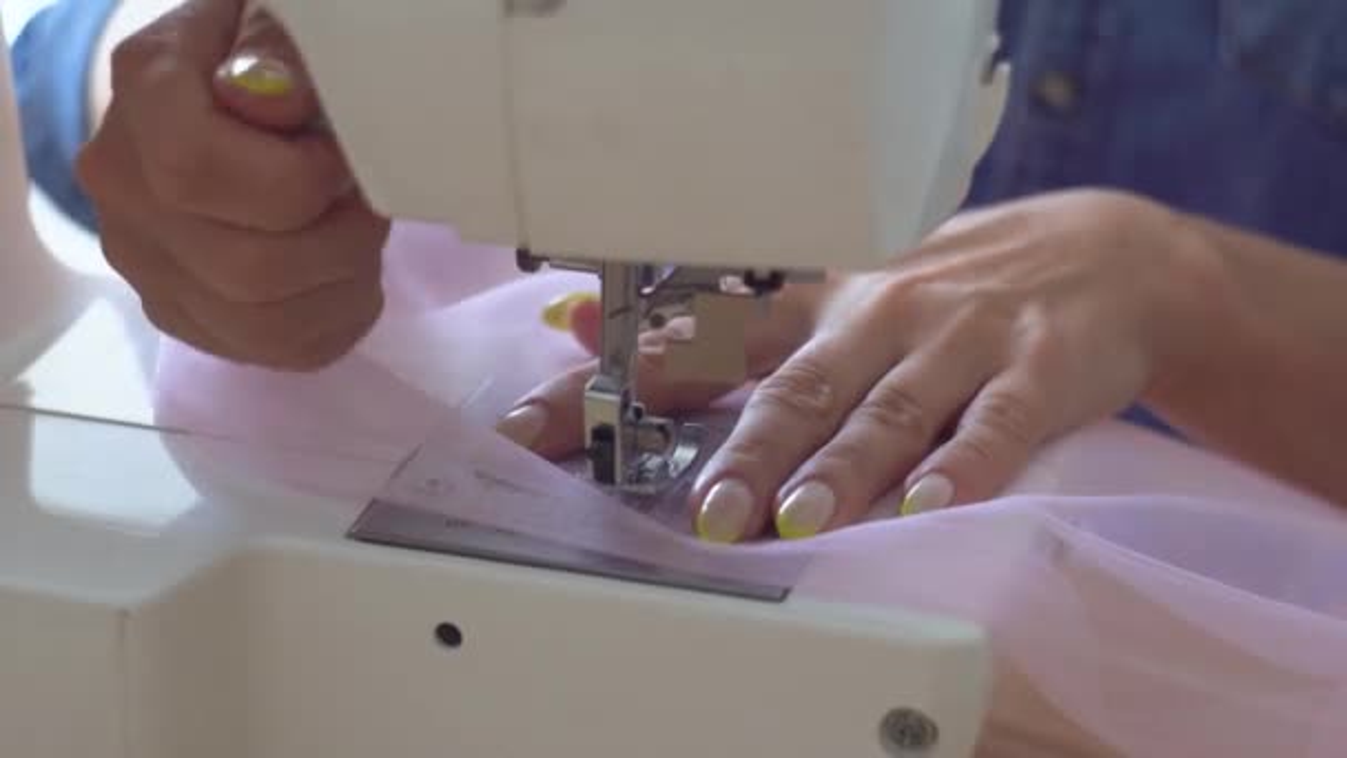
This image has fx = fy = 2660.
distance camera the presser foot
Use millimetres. Somewhere near 569 mm.
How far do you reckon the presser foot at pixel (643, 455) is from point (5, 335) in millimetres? Looks like 155 mm.
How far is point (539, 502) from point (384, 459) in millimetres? ~39 mm
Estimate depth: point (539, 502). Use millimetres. 551 mm or so.
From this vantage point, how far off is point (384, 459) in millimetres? The depth is 567 mm.
